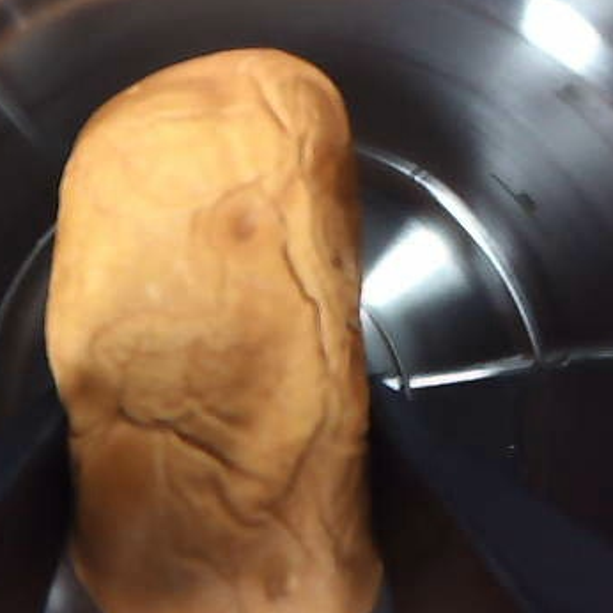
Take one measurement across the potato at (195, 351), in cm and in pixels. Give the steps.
Actual size ≈ 4.3 cm
Edge pixels: (49, 361), (360, 341)
Size in pixels = √((360 − 49)² + (361 − 341)²) = 312 px
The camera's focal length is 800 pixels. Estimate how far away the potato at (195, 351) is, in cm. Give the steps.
Distance = focal length × actual size ÷ size in pixels = 800 × 4.3 ÷ 312 = 11.0 cm
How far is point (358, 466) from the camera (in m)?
0.108
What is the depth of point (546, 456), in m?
0.158
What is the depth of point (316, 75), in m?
0.118
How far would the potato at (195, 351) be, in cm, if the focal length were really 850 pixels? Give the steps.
Distance = focal length × actual size ÷ size in pixels = 850 × 4.3 ÷ 312 = 11.7 cm
